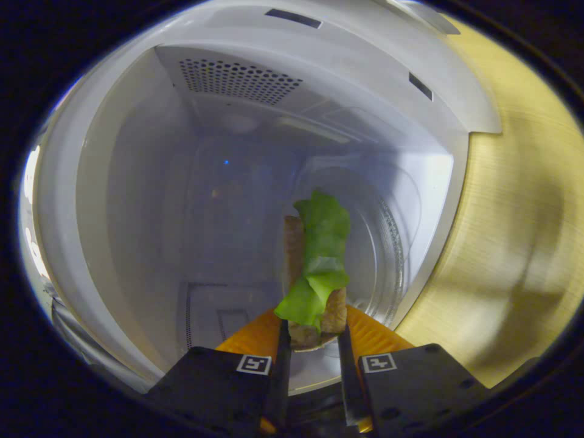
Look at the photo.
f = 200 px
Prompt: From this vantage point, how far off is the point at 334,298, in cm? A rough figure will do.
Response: 10

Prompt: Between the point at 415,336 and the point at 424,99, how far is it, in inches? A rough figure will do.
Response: 9

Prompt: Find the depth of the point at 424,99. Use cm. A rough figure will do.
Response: 7

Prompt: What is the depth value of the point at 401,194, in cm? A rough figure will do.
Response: 13

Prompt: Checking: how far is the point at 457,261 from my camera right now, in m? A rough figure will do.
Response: 0.11

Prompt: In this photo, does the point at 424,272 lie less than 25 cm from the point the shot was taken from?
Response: Yes.

